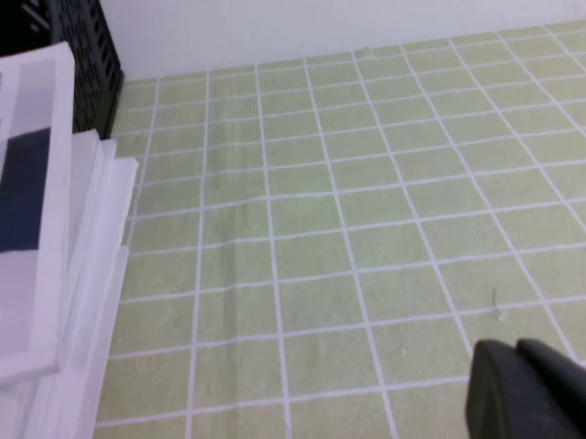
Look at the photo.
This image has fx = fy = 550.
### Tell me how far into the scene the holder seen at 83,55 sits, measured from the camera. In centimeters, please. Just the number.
41.7

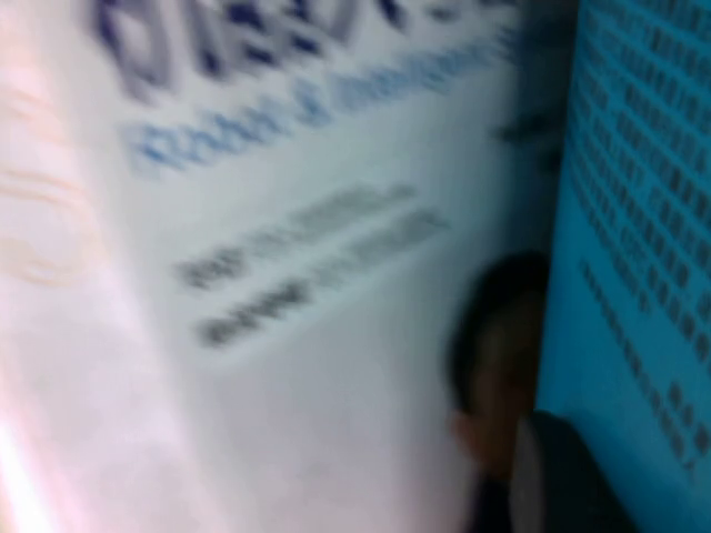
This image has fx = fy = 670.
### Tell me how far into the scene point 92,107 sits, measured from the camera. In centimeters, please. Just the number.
9.7

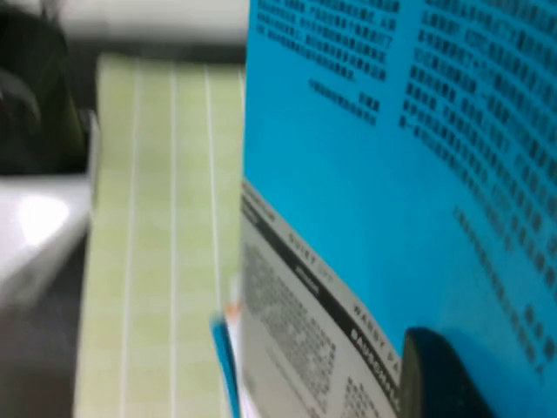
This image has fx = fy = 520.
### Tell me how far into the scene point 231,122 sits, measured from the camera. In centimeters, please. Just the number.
54.2

